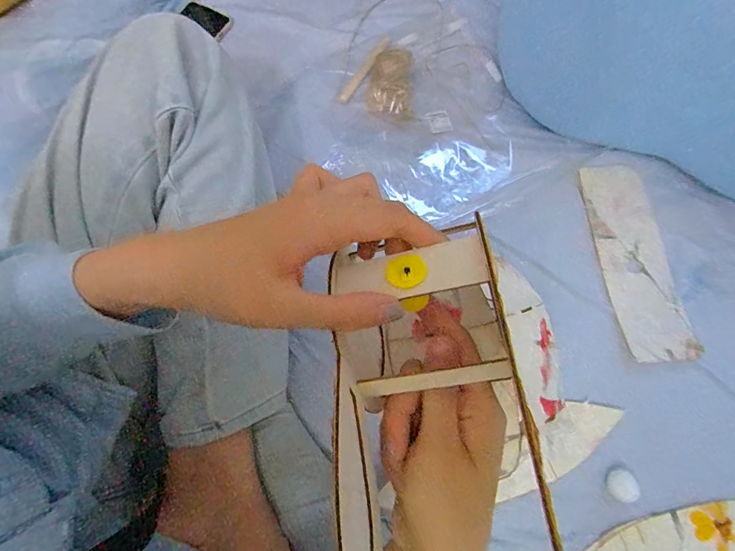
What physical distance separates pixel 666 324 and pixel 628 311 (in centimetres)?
4.1

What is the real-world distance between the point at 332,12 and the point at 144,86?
0.385 m

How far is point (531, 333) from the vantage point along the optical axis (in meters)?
0.318

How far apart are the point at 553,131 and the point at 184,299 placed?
1.755 ft

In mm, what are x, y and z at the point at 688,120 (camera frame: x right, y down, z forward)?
(407, -196, 508)

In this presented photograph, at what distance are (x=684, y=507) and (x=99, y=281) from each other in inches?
22.11

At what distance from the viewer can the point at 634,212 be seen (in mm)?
510

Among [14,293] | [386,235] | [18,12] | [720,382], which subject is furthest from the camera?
[18,12]

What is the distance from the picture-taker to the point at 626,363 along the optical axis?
17.68 inches

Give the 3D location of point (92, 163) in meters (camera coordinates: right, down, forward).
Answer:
(-0.238, -0.097, 0.347)

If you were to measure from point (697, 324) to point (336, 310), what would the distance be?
0.491m

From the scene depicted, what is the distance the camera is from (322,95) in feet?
1.850

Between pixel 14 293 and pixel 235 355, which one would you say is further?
pixel 235 355

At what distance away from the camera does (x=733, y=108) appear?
19.49 inches

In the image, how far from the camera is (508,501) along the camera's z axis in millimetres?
420

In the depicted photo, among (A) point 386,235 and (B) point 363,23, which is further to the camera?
(B) point 363,23

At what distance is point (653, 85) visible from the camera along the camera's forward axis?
517mm

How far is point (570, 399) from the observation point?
17.41 inches

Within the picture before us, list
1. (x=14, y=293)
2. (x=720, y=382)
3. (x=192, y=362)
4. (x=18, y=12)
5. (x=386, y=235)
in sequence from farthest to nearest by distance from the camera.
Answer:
1. (x=18, y=12)
2. (x=720, y=382)
3. (x=192, y=362)
4. (x=14, y=293)
5. (x=386, y=235)

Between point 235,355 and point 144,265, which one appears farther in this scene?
point 235,355

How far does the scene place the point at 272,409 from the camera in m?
0.405

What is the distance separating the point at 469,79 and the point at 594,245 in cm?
28.7

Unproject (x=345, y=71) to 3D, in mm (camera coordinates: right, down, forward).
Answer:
(-31, -294, 575)
